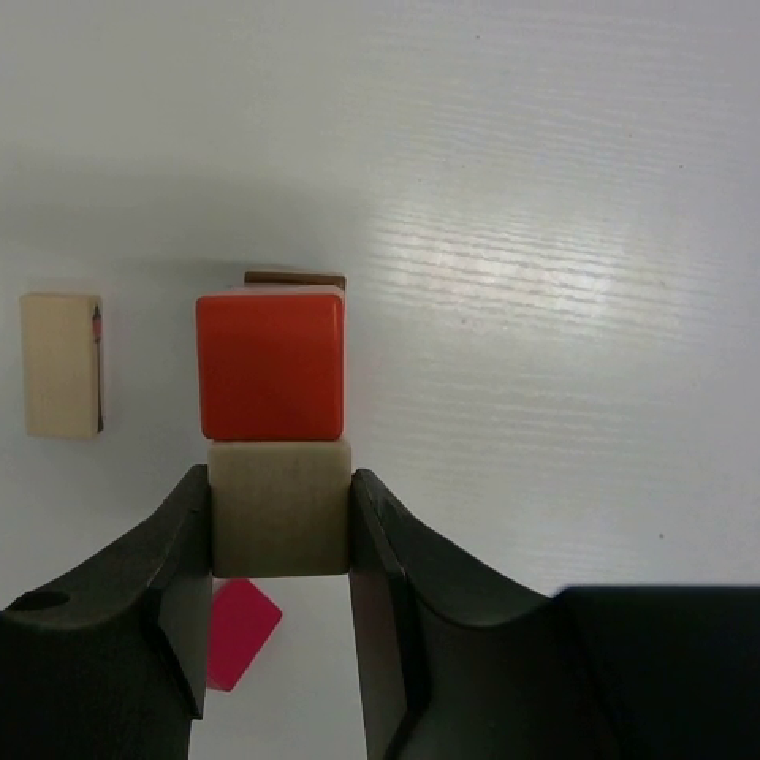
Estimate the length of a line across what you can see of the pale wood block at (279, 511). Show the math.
True size ≈ 2.9 cm
Edge pixels: (278, 442), (281, 576)
Size in the image = √((281 - 278)² + (576 - 442)²) = 134 px
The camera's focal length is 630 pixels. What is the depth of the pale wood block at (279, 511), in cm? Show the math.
Depth = focal length · true size / size in the image = 630 · 2.9 / 134 = 13.6 cm
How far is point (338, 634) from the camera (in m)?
0.285
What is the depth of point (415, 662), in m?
0.074
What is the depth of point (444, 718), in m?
0.065
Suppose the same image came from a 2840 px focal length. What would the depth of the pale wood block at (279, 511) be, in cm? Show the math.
Depth = focal length · true size / size in the image = 2840 · 2.9 / 134 = 61.5 cm
